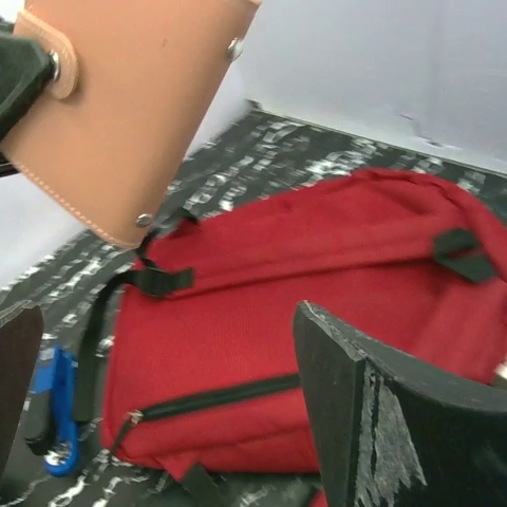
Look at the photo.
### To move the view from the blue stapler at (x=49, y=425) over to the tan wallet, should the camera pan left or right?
Right

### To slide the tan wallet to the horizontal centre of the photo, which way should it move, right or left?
Right

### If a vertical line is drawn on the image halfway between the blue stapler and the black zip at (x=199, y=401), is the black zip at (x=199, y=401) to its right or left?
Right

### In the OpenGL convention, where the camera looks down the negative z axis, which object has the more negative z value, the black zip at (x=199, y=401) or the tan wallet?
The black zip

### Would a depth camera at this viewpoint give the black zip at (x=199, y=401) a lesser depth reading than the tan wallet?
No

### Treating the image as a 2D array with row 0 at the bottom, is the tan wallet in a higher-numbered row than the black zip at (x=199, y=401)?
Yes

